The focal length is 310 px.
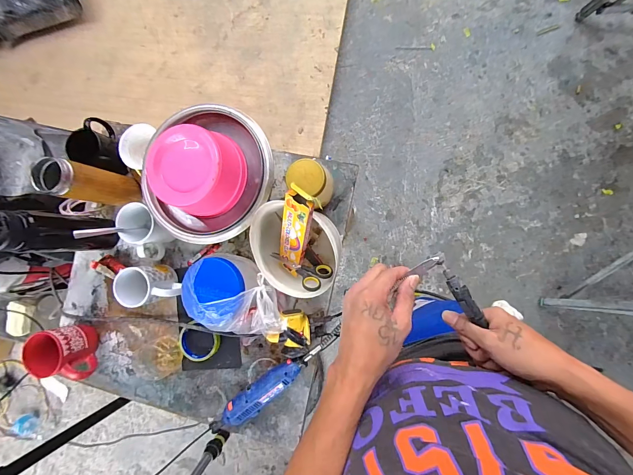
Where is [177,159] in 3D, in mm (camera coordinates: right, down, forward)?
(-232, -131, 523)

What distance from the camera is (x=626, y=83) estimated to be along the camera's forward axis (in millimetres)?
1240

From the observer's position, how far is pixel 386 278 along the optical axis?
1.174 feet

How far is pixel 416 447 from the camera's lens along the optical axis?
262 mm

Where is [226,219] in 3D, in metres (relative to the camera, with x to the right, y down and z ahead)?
(-0.167, -0.033, 0.579)

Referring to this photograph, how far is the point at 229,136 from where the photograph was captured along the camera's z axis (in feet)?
1.948

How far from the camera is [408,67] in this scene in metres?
1.387

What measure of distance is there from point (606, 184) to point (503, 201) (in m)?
0.406

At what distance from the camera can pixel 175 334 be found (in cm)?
70.8

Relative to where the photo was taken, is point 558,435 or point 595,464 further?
point 558,435

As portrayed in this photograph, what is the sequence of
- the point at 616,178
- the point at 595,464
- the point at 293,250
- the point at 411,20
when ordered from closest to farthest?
the point at 595,464, the point at 293,250, the point at 616,178, the point at 411,20

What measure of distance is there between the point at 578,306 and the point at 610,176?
60.7 centimetres

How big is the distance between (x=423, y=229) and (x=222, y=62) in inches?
48.72

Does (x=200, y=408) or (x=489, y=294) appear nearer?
(x=200, y=408)

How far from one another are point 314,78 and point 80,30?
1.307m

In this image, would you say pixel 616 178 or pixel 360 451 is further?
pixel 616 178

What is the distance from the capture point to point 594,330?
1213mm

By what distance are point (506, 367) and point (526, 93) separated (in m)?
1.405

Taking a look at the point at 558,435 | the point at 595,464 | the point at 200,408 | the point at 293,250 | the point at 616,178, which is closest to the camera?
the point at 595,464

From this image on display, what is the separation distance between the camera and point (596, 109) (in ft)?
4.119

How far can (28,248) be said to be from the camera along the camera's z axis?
1.868ft

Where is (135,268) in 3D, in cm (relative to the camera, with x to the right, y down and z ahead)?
(-35.9, 6.2, 62.4)

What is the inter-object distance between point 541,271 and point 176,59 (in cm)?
193.8
